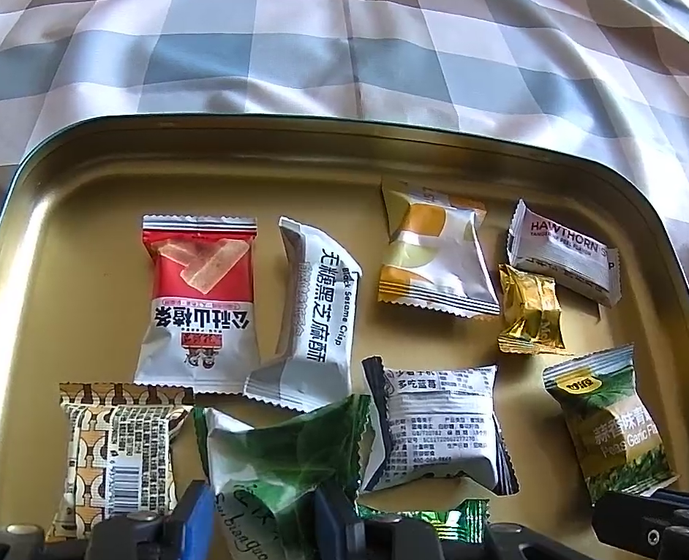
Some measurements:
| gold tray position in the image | (21, 289) |
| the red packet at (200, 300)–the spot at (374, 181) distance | 109 mm |
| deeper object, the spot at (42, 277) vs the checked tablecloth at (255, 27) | the checked tablecloth at (255, 27) |
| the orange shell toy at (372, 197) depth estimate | not in the image |
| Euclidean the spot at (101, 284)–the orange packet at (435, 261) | 144 mm |
